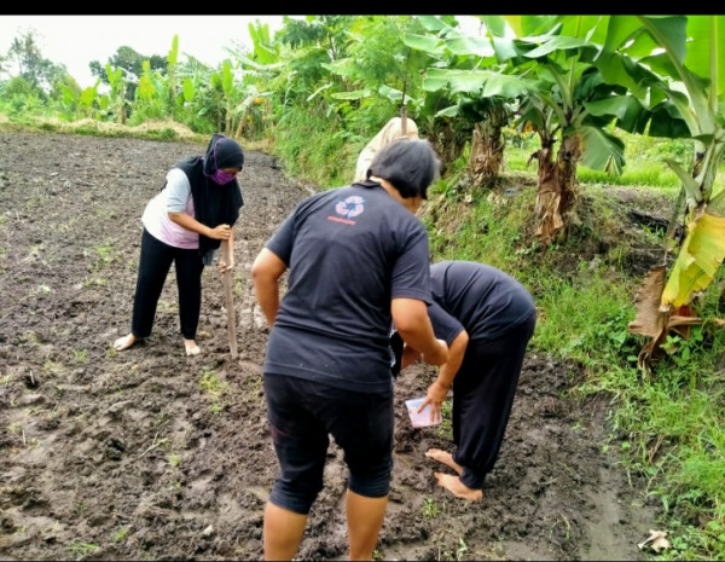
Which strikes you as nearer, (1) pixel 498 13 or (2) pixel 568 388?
(1) pixel 498 13

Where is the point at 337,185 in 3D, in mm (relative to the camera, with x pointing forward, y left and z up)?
(9359, 408, 1573)

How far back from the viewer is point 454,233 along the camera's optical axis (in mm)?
5844

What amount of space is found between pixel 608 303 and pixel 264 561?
120 inches

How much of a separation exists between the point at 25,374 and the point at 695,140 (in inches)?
175

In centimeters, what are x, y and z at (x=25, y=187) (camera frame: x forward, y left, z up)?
(804, 476, 132)

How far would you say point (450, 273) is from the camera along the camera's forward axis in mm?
2637

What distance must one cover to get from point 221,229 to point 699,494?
3.01 metres

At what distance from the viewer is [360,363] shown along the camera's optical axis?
5.91 feet

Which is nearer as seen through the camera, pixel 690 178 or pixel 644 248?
pixel 690 178

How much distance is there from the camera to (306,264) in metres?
1.85

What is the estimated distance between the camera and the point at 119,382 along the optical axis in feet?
11.7

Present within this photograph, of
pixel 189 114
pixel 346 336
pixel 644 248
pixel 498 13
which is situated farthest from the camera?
pixel 189 114

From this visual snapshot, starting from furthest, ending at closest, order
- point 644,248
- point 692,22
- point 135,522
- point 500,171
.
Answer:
point 500,171, point 644,248, point 692,22, point 135,522

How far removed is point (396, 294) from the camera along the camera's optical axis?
181cm

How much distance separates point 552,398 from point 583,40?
2242 millimetres

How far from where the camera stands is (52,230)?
6.49 metres

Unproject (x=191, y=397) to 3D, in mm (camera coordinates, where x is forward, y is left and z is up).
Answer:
(3514, 1058, -718)

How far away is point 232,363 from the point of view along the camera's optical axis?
403 cm

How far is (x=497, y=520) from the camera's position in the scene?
2656 mm

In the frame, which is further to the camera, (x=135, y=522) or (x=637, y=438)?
(x=637, y=438)

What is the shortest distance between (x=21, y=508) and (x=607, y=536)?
2.64m

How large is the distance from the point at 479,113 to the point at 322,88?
478 centimetres
